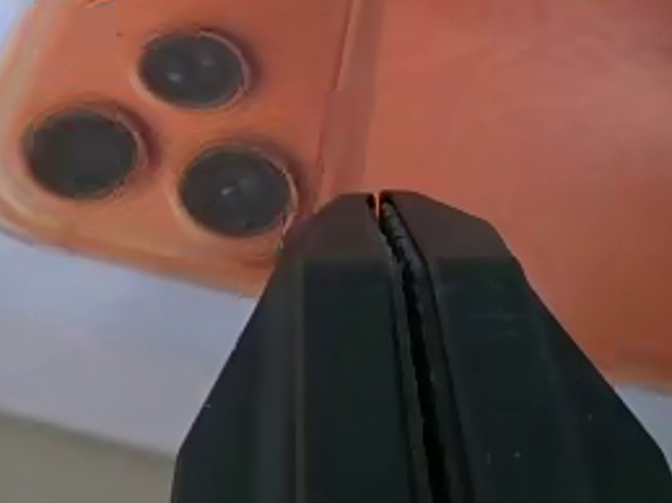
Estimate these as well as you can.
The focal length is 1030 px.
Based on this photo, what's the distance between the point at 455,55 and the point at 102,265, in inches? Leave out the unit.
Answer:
2.1
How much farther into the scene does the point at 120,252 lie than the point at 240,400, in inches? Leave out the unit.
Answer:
1.5
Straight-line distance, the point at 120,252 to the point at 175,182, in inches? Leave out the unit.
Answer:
0.4
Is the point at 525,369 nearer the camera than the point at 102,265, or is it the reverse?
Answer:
point at 525,369
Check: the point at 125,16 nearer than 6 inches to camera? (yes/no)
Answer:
Yes
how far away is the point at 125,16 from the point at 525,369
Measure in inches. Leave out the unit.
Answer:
3.0
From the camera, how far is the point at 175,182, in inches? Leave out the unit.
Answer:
4.5
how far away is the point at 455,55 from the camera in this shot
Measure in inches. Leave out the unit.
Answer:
5.2
